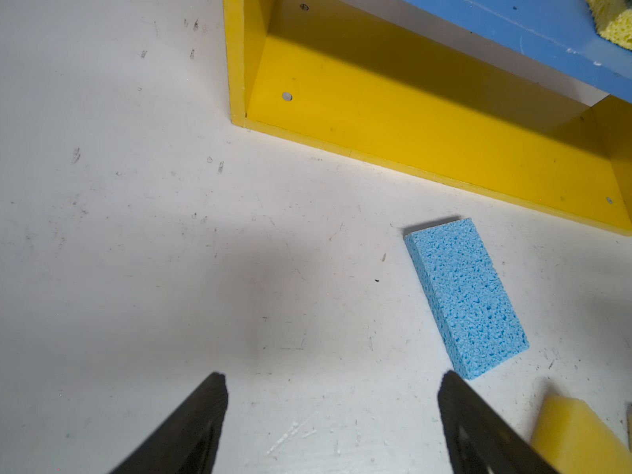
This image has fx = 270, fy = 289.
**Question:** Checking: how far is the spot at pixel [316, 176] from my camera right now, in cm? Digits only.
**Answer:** 24.7

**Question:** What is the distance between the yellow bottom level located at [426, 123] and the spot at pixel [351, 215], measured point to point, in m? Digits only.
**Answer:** 0.142

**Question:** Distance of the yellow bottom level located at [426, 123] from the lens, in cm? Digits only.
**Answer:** 28.8

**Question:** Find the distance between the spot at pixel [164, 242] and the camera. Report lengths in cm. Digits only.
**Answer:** 20.0

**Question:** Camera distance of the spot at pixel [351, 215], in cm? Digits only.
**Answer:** 24.3

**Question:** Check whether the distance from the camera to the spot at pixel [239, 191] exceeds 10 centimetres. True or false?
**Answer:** True.

